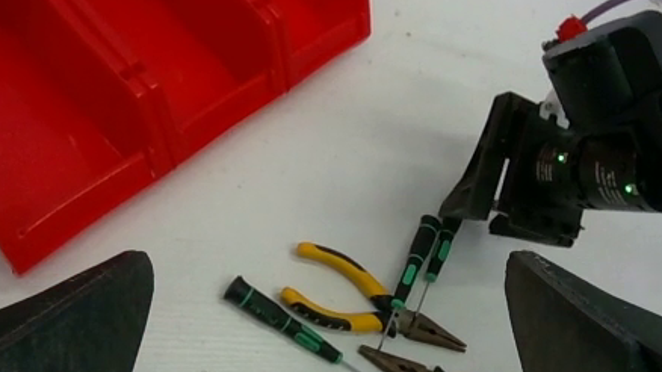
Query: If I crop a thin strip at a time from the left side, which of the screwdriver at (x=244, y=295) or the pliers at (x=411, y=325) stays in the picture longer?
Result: the pliers
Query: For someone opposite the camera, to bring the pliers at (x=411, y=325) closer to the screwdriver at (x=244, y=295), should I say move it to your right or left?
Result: right
